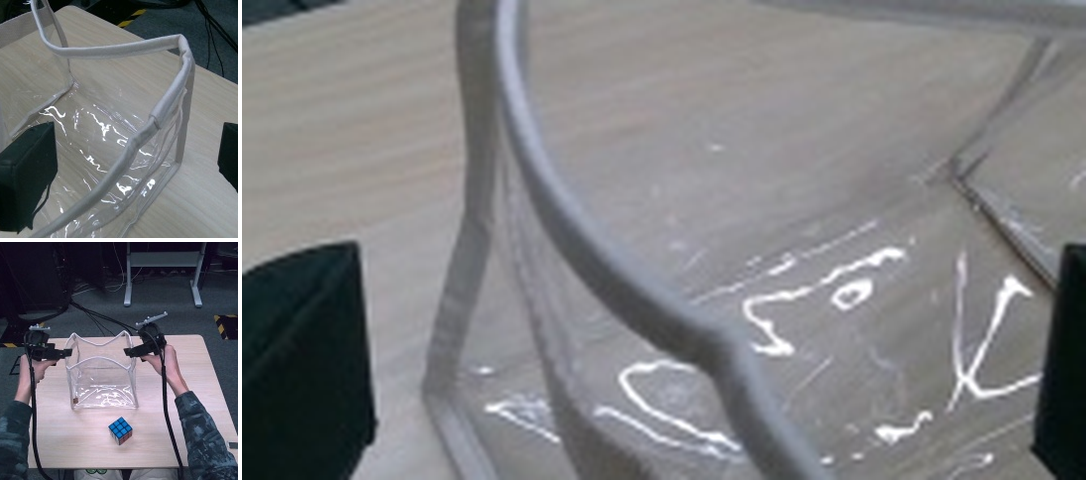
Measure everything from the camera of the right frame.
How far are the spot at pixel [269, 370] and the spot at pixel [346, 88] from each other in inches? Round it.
roughly 13 inches

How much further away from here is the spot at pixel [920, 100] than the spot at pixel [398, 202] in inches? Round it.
roughly 3 inches

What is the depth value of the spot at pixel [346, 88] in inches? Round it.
roughly 15 inches

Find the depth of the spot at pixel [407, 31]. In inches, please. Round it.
roughly 16 inches

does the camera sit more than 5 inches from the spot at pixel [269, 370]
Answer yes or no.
no

